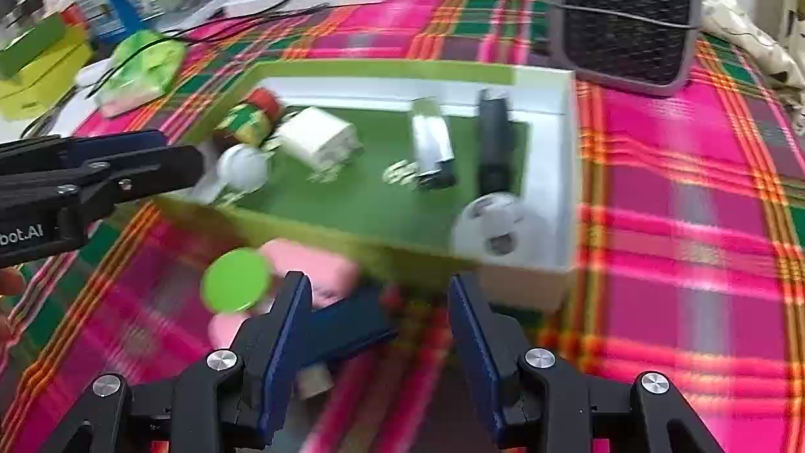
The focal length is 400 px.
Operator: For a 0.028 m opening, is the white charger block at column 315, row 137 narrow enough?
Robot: nope
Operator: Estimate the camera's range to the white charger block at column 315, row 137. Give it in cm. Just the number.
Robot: 24.2
